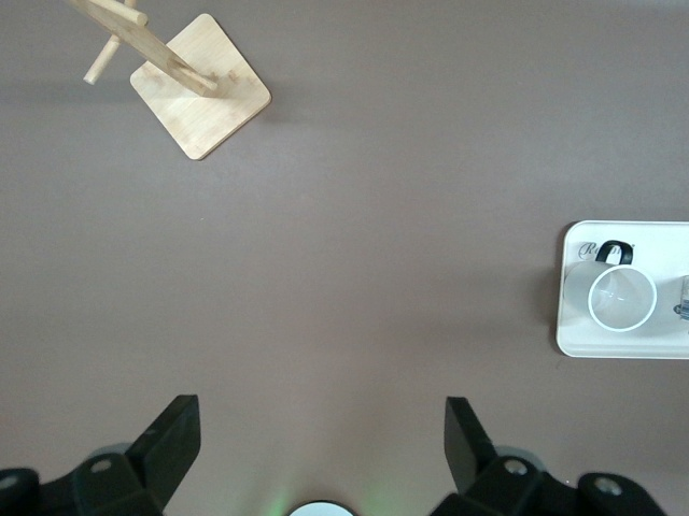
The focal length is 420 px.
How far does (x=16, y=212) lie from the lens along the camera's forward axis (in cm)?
67.0

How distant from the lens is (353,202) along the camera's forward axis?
0.66 meters

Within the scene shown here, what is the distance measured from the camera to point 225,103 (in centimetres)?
63.3

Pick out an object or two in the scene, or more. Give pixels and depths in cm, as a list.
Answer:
- tray (571, 339): 67.3 cm
- cup (620, 298): 65.7 cm
- stand (200, 100): 63.3 cm

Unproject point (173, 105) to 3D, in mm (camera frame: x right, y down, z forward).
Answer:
(-266, -240, 634)

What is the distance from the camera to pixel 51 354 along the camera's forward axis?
0.70 meters

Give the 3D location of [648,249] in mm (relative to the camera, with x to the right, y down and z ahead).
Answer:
(476, -20, 654)

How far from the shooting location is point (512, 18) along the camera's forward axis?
61.6cm

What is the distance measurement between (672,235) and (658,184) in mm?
85

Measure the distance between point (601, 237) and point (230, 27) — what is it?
2.158ft

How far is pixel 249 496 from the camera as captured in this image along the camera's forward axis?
0.72 meters

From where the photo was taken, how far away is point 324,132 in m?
0.64

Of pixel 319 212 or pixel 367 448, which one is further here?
pixel 367 448

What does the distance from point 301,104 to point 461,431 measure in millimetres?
601

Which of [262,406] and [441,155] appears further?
[262,406]

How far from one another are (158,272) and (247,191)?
198 mm

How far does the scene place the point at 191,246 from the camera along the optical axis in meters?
0.67
